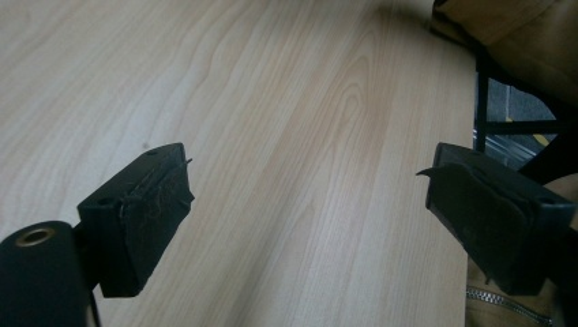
Prompt: Range to the tan sleeve near 518,34, in mm? Roughly is fine. Format: JSON
Response: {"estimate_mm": 287}

Prompt: i need the depth for pixel 164,42
I need it in mm. Roughly is fine. Format: JSON
Response: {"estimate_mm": 224}

Prompt: Which is more close to camera, pixel 340,308 or pixel 453,247? Format: JSON
Response: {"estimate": "pixel 340,308"}

